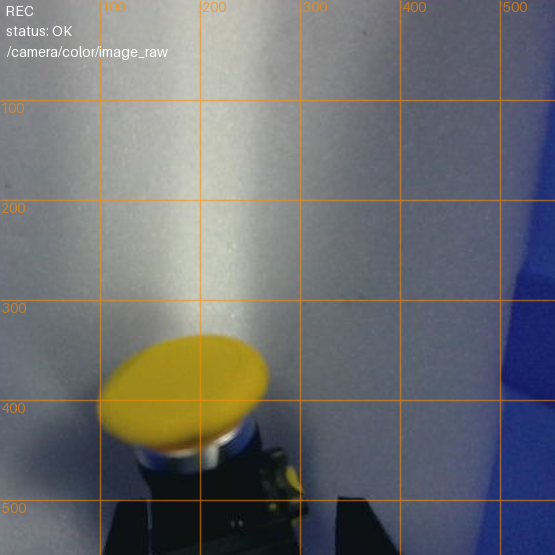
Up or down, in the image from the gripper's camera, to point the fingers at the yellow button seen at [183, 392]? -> It's up.
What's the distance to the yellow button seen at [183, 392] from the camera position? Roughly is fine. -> It's roughly 6 inches from the lens.
